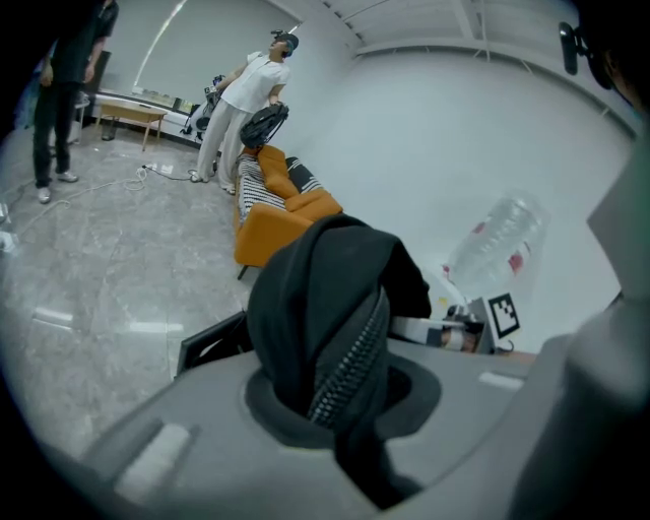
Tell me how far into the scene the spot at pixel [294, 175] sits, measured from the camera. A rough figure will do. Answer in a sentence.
The spot at pixel [294, 175] has a depth from the camera of 1.60 meters.

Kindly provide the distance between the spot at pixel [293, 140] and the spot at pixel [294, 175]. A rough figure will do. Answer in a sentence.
The 3D distance between the spot at pixel [293, 140] and the spot at pixel [294, 175] comes to 0.95 meters.

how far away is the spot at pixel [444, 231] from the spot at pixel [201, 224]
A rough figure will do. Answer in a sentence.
Going straight from the spot at pixel [201, 224] to the spot at pixel [444, 231] covers 1.61 meters.

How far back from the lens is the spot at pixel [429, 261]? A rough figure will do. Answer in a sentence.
The spot at pixel [429, 261] has a depth from the camera of 0.73 meters.

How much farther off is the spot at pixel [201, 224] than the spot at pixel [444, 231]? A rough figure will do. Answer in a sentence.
Depth-wise, the spot at pixel [201, 224] exceeds the spot at pixel [444, 231] by 0.26 meters.

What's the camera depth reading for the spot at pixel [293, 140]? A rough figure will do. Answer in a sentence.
The estimated depth of the spot at pixel [293, 140] from the camera is 1.98 meters.

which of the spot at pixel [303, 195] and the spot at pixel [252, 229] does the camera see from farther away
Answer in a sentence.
Measured from the camera, the farther of the spot at pixel [303, 195] and the spot at pixel [252, 229] is the spot at pixel [303, 195].

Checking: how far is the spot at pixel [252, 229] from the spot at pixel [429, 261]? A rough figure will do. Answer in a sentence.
A straight line from the spot at pixel [252, 229] to the spot at pixel [429, 261] would be 0.91 meters long.

